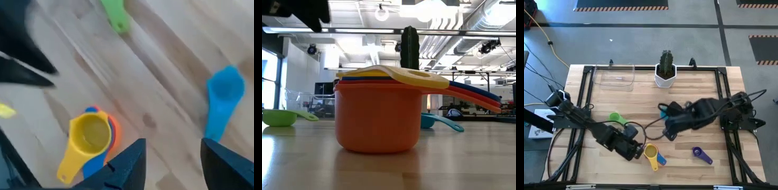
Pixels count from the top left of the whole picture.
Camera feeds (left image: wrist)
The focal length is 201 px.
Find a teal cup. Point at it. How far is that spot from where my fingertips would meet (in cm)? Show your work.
Where the fingertips would meet: at (176, 146), depth ≈ 10.9 cm
Teal cup: at (224, 93), depth ≈ 37.4 cm
Forward = object depth − fingertip depth = 37.4 − 10.9 = 26.5 cm
Right of the fingertips ≈ 11.5 cm
Down from the fingertips ≈ -5.4 cm
Total distance = √(forward² + right² + down²) = √(26.5² + 11.5² + (-5.4)²) = 29.4 cm
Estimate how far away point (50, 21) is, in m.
0.430
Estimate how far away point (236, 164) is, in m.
0.074
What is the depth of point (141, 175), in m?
0.087
